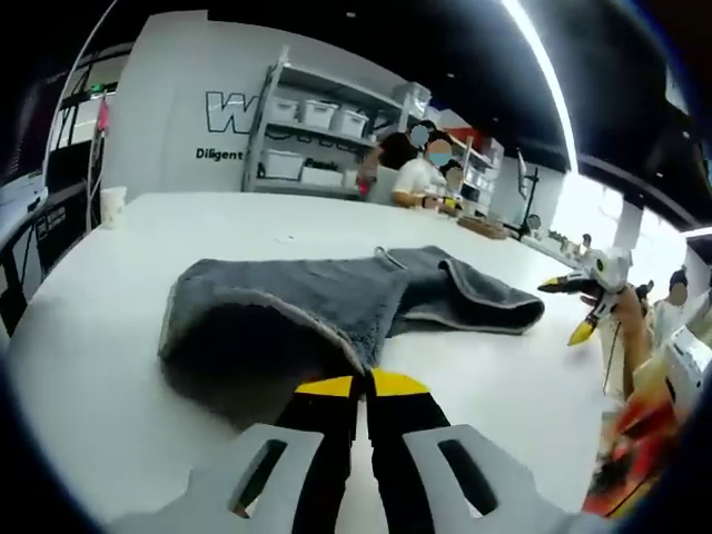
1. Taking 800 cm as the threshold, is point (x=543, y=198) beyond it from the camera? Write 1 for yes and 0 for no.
0
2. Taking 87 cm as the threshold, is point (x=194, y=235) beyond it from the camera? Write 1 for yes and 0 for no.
0
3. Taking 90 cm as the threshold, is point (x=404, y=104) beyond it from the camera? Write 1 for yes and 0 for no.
1
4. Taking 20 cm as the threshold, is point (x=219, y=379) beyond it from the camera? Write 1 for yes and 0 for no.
0
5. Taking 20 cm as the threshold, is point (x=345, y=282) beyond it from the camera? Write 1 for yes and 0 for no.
1
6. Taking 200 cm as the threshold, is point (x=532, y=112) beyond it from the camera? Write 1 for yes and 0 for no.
1
